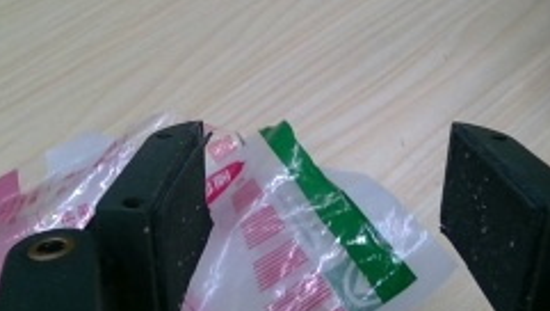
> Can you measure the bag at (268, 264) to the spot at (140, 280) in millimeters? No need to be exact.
77 millimetres
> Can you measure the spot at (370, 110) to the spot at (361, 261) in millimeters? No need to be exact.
109 millimetres
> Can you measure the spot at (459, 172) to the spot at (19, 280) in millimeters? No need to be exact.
82 millimetres
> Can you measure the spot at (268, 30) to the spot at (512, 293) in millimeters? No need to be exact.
231 millimetres
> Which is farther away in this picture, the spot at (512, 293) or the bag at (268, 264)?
the bag at (268, 264)
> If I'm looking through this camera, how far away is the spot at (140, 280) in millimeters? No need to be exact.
79 millimetres
